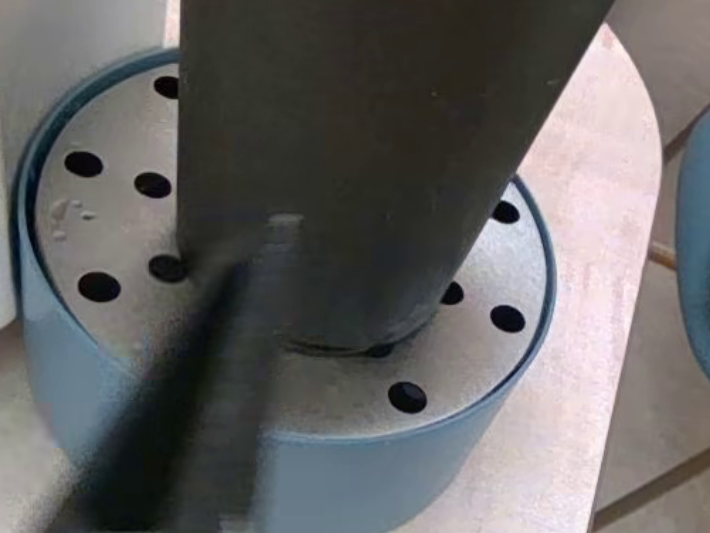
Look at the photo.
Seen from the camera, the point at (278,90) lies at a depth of 149 millimetres.
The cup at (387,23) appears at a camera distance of 133 millimetres.
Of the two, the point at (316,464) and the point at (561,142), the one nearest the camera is the point at (316,464).
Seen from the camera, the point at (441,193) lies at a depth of 163 millimetres.
